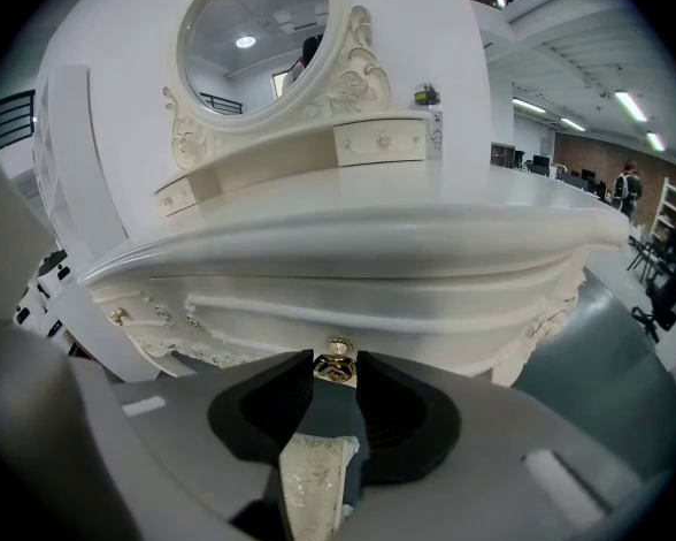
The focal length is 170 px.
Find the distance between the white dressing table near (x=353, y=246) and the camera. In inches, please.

around 2.6 in

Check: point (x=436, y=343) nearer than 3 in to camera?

no

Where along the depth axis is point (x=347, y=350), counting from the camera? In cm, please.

around 11.3 cm

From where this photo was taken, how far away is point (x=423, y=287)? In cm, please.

around 9.1 cm

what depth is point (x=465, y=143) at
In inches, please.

around 12.8 in

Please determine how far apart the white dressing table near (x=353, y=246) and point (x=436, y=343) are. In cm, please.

around 8.9 cm

